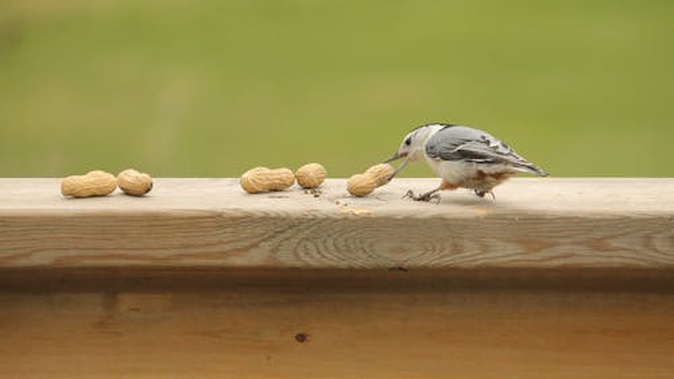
How much does the peanut @ (x=89, y=185) measure along its longest side (mm)?
=> 43
the peanut @ (x=89, y=185) how wide
In mm, please.
=> 18
narrower than 96 mm, the bird @ (x=461, y=159)? Answer yes or no.
=> yes
What's the physical length of the bird @ (x=461, y=159) (mm)?
=> 123
Depth to the peanut @ (x=89, y=185), please. In mm, please.
=> 984
Can you tell how far the bird @ (x=461, y=159) is from the camera (mm)?
=> 970
